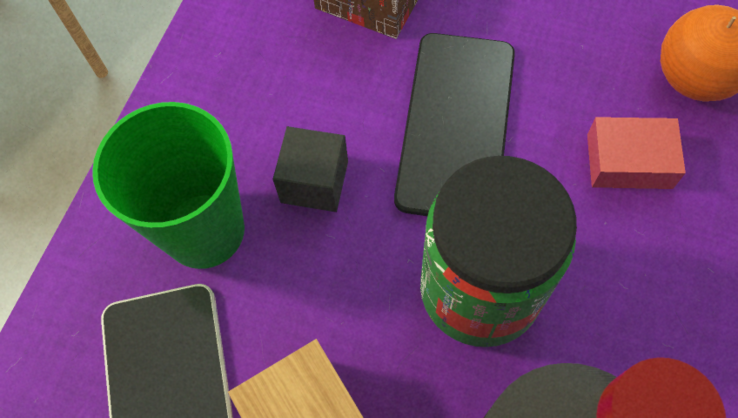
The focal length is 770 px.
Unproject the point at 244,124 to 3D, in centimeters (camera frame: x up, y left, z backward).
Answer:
(6.5, 9.5, -59.1)

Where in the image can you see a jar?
(495, 249)

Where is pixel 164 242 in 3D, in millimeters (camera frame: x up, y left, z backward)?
(-21, 127, -475)

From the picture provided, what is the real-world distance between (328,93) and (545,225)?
0.809 ft

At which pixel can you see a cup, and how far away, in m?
(173, 182), 0.538 m

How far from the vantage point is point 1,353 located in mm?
525

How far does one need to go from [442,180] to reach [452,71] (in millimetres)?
94

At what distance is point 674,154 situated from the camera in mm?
540

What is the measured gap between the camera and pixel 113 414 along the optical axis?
0.50 meters

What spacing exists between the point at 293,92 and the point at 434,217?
227 millimetres

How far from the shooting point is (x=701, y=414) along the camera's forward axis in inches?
8.07

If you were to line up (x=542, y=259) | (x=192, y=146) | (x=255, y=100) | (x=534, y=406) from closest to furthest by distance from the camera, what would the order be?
(x=534, y=406) → (x=542, y=259) → (x=192, y=146) → (x=255, y=100)

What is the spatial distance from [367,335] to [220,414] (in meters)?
0.11

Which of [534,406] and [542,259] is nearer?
[534,406]

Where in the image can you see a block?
[635, 152]

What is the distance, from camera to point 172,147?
20.02 inches

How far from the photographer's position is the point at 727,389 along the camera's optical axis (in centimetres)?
50.1

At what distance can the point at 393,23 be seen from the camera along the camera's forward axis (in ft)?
1.97

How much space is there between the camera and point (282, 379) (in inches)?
17.78

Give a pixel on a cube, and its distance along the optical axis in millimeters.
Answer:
(311,169), 527 millimeters

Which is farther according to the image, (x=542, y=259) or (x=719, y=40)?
(x=719, y=40)
